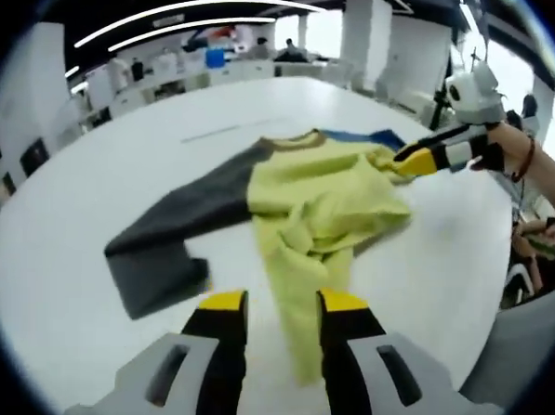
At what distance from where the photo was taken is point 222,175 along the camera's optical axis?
268mm

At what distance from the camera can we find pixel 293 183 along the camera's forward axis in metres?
0.25

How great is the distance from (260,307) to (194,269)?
6.8 cm

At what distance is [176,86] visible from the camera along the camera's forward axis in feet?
11.37

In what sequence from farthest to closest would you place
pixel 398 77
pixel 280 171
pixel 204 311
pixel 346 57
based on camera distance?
pixel 346 57, pixel 398 77, pixel 280 171, pixel 204 311

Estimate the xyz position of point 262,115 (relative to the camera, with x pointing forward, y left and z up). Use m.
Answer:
(0.450, 0.037, 0.227)

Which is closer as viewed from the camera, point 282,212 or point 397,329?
point 397,329

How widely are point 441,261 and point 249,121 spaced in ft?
1.48

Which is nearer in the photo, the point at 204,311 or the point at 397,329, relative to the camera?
the point at 204,311

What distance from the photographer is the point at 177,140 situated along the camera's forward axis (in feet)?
1.21

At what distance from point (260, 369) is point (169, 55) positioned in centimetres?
238.7

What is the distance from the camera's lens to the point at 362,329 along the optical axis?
6.7 cm

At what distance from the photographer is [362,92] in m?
2.91

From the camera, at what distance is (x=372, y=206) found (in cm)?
19.6

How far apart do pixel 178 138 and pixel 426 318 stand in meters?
0.51

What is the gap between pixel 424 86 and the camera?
2.60m

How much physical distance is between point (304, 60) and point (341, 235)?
282.8 cm

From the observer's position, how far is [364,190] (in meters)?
0.20

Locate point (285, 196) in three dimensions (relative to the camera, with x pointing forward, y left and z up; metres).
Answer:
(0.227, -0.010, 0.013)

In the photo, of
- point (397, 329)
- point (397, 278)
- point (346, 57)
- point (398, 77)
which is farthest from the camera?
point (346, 57)

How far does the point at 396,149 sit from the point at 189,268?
0.41m

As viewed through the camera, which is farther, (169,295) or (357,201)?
(357,201)

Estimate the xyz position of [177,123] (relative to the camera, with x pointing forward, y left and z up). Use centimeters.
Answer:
(44.8, 27.1, 22.8)
